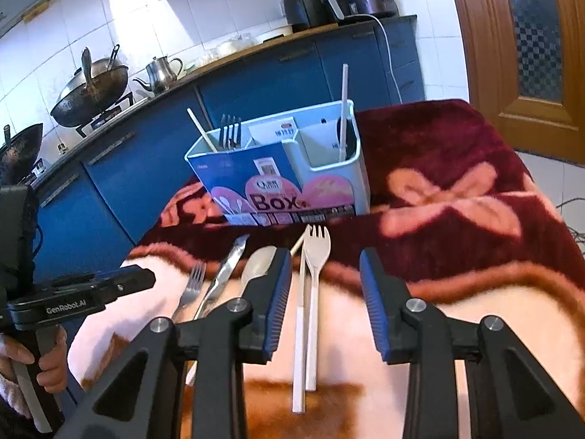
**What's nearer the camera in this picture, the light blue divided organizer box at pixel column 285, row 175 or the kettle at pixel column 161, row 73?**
The light blue divided organizer box.

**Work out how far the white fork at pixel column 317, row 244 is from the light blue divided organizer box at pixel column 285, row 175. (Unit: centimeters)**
7.3 cm.

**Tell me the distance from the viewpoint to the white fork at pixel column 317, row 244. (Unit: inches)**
9.8 in.

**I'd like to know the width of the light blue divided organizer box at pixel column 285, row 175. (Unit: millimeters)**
125 mm.

